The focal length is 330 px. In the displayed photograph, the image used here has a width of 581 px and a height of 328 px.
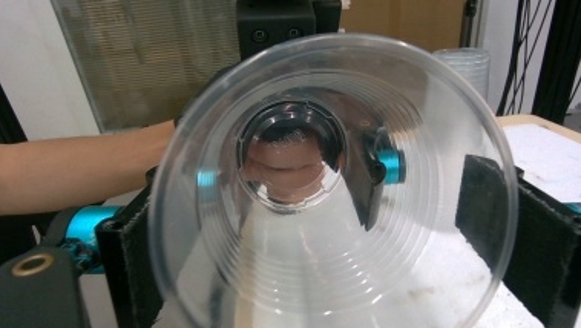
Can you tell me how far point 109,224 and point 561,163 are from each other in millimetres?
567

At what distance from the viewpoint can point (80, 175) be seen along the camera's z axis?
1.116 feet

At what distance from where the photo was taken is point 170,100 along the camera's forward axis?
2.16 meters

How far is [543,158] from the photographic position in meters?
0.47

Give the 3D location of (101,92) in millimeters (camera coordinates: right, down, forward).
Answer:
(-1200, -455, 2111)

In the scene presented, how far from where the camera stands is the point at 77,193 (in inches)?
13.77

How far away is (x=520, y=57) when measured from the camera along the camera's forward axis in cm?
112.4

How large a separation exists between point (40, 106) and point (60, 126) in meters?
0.16

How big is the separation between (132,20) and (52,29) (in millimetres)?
473

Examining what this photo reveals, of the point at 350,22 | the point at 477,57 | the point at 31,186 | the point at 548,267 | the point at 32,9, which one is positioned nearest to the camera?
the point at 548,267

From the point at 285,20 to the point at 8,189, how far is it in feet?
1.14

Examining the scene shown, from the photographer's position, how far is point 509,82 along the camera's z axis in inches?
45.85

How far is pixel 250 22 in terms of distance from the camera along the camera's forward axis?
0.596 feet

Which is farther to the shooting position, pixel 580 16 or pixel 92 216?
pixel 580 16

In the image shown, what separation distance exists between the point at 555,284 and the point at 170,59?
2248 mm

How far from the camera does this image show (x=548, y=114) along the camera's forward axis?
1269mm

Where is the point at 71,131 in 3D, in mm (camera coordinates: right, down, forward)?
(-1452, -219, 2200)

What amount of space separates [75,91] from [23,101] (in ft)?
1.09

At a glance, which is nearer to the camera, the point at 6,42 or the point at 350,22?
the point at 350,22

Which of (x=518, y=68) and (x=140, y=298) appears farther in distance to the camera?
(x=518, y=68)

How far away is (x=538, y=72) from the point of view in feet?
4.05

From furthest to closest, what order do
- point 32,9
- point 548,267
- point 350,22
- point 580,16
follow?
point 32,9
point 350,22
point 580,16
point 548,267

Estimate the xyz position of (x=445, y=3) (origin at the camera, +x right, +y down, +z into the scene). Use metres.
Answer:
(0.795, -0.823, 1.682)
